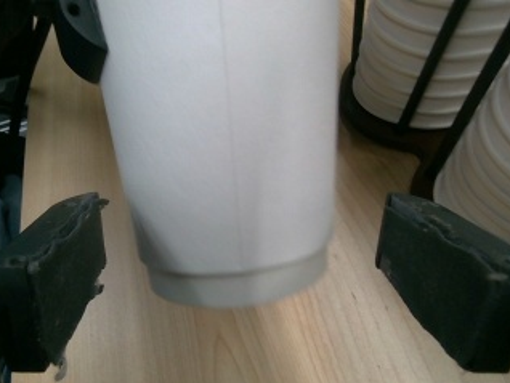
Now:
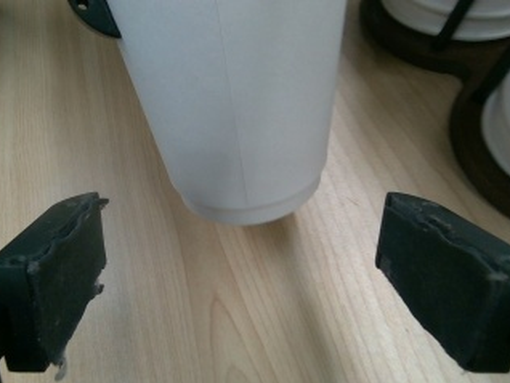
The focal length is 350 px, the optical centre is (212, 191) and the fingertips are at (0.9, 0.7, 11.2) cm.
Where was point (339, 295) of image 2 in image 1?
[322, 335]
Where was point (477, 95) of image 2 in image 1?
[429, 172]
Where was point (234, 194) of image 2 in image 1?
[229, 251]
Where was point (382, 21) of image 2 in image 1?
[356, 111]
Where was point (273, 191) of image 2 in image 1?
[274, 248]
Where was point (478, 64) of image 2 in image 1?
[429, 145]
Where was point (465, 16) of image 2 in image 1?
[416, 111]
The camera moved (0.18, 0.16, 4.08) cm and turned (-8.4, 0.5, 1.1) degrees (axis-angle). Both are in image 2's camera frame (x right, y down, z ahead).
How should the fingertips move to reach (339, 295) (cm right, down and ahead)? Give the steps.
Match in image 1: (322, 335)
Lens distortion: small
With the camera's turn undone = (322, 335) rotated by (8.4, -0.5, -1.1) degrees = (316, 276)
Shift in x = 316 − 339 = -23 px
Pixels from centre = 316 − 212 = 104 px
Depth = (focal length × move right − pixels from centre × move ahead) ÷ shift = (350 × 0.18 − 104 × 4.08) ÷ (-23) = (63 − 424.32) ÷ (-23) = -361.32 ÷ (-23) = 15.7 cm
Right of the camera = (x − centre x) × depth ÷ focal length = (339 − 212) × 15.7 ÷ 350 = 5.7 cm
Down from the camera = (y − centre y) × depth ÷ focal length = (295 − 191) × 15.7 ÷ 350 = 4.7 cm
From the fingertips = (right, down, depth) − fingertips = (5.7, 4.7, 15.7) − (0.9, 0.7, 11.2) = (4.8, 4.0, 4.5) cm
Between the fingers? no
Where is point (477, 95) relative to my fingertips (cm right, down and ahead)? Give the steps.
Match in image 1: (429, 172)
Lens distortion: small
With the camera's turn undone = (429, 172) rotated by (8.4, -0.5, -1.1) degrees = (428, 116)
Shift in x = 428 − 477 = -49 px
Pixels from centre = 428 − 212 = 216 px
Depth = (focal length × move right − pixels from centre × move ahead) ÷ shift = (350 × 0.18 − 216 × 4.08) ÷ (-49) = (63 − 881.28) ÷ (-49) = -818.28 ÷ (-49) = 16.7 cm
Right of the camera ≈ 12.8 cm
Down from the camera ≈ -4.7 cm
From the fingertips = (right, down, depth) − fingertips = (12.8, -4.7, 16.7) − (0.9, 0.7, 11.2) = (11.9, -5.4, 5.5) cm
Between the fingers? no
